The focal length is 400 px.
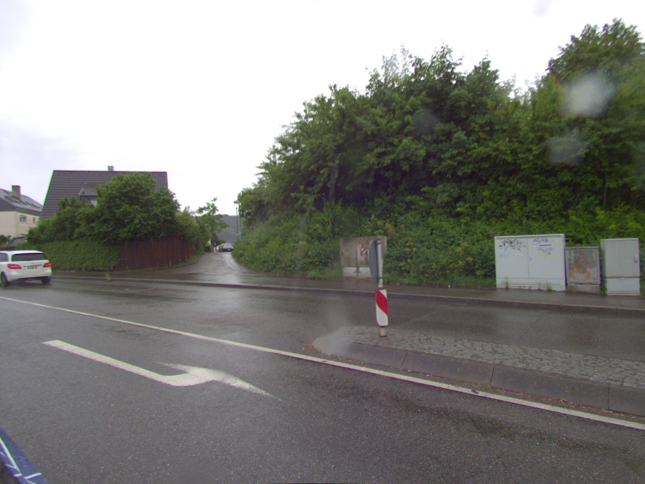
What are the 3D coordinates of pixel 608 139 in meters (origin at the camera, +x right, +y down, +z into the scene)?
(9.28, -3.23, 13.12)

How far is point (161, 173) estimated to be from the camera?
1639 inches

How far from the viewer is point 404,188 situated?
1679 centimetres

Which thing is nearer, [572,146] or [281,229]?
[572,146]

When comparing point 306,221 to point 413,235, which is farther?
point 306,221

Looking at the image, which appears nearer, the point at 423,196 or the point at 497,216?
the point at 497,216

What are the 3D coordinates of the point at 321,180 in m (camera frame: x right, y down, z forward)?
(-0.05, -2.60, 17.47)

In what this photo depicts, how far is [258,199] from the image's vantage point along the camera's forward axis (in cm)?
2941

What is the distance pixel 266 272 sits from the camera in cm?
1880

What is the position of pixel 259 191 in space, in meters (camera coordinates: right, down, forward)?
(-5.14, -4.02, 32.88)

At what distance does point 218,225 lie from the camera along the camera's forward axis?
47.4 meters

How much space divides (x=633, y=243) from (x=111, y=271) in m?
23.7

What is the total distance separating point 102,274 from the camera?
890 inches

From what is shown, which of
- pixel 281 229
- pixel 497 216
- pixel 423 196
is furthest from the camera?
pixel 281 229

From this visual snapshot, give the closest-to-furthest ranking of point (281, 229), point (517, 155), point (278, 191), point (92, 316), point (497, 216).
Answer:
point (92, 316)
point (517, 155)
point (497, 216)
point (281, 229)
point (278, 191)

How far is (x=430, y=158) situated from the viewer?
16.2 m

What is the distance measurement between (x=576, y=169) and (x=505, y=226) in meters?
2.88

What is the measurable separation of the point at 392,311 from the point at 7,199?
218 feet

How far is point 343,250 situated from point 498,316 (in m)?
6.02

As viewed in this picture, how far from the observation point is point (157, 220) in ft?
72.8

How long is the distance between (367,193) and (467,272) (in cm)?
627

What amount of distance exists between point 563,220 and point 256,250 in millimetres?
14331

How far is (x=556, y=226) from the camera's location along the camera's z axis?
1397cm
